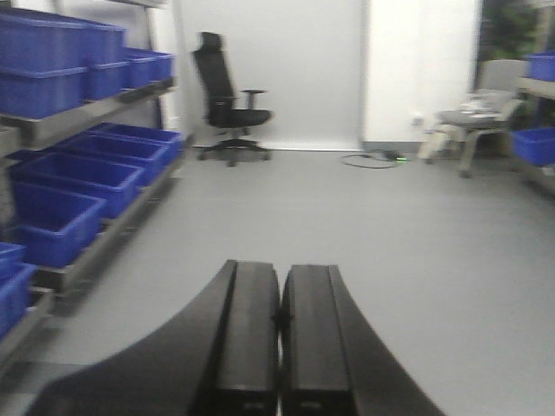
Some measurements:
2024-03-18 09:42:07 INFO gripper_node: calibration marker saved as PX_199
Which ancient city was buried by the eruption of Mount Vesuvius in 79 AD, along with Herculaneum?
Pompeii was buried by that eruption.
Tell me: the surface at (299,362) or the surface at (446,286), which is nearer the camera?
the surface at (299,362)
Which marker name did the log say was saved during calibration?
The log says the marker was saved as PX_199.
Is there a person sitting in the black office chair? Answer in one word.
No
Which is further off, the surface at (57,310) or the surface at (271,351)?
the surface at (57,310)
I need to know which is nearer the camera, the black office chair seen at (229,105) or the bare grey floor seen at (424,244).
the bare grey floor
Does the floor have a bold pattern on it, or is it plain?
The floor is plain, smooth-looking grey with no bold pattern.
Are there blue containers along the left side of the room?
Yes, several blue ones.
